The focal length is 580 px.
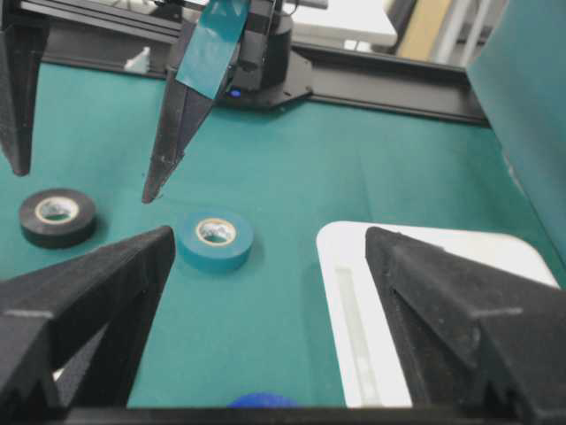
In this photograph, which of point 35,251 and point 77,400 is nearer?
point 77,400

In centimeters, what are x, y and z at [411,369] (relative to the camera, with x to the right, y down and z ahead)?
(2.8, 3.2, 12.3)

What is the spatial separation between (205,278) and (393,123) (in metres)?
0.405

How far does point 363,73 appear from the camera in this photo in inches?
35.01

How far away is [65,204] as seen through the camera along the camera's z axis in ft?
1.691

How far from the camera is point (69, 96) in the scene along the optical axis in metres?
0.694

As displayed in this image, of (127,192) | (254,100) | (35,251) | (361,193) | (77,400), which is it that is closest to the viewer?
(77,400)

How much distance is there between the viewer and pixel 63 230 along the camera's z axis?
0.487m

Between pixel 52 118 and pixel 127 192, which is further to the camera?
pixel 52 118

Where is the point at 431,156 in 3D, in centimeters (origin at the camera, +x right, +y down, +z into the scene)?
(19.0, -7.9, 73.2)

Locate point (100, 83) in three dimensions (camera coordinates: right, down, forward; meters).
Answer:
(-0.231, -0.172, 0.731)

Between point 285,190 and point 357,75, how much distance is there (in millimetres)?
338

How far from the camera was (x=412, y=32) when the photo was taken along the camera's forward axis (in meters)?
2.461

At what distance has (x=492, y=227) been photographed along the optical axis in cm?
63.0

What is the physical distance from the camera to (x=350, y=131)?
74.6 cm

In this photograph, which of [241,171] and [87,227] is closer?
[87,227]

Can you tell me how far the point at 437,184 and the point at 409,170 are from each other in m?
0.038

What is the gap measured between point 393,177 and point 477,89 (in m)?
0.243

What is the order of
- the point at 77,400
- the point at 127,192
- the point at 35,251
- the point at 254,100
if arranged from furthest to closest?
the point at 254,100
the point at 127,192
the point at 35,251
the point at 77,400

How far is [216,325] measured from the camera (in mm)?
458

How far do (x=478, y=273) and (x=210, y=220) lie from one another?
43.8cm

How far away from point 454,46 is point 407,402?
2276 millimetres

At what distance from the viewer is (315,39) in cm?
113.9
